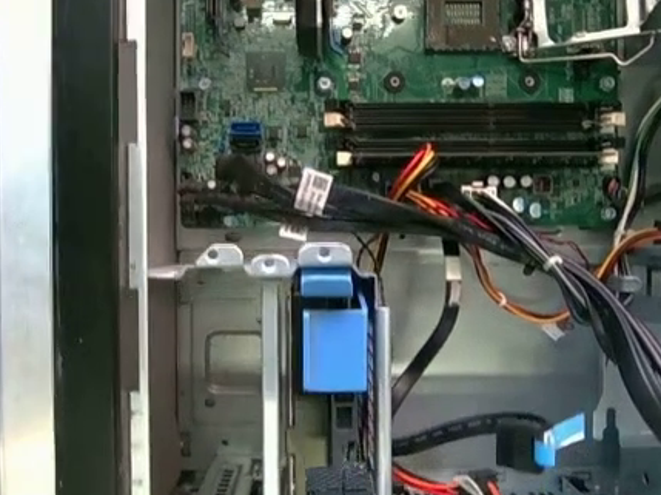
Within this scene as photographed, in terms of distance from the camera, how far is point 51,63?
179 mm

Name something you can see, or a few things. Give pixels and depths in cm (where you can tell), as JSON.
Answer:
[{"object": "board", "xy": [429, 47], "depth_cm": 34.0}, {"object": "black cable", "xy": [538, 437]}, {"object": "case wall", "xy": [97, 264], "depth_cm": 17.9}, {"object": "disk", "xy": [330, 336], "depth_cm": 19.8}]

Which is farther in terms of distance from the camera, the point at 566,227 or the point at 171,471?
the point at 566,227

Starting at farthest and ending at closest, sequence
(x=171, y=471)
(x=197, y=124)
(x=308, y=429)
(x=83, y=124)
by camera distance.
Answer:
(x=197, y=124)
(x=171, y=471)
(x=308, y=429)
(x=83, y=124)

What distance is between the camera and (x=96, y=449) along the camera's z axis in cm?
17.8

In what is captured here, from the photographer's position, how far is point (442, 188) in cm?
30.9

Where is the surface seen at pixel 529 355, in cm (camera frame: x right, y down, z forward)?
(11.5, 6.3, 36.0)

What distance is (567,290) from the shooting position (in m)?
0.276

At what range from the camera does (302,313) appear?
0.199 m

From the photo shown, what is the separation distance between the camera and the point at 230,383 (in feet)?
1.144

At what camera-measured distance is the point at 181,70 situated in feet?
1.109

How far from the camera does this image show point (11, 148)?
1.141 ft

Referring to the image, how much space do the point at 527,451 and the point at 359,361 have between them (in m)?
0.056

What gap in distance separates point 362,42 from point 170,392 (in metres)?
0.218

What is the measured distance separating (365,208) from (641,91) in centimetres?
19.7

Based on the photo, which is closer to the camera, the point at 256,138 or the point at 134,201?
the point at 134,201

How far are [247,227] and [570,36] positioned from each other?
8.13 inches

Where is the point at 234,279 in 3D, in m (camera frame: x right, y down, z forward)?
(-0.055, 0.019, 0.349)
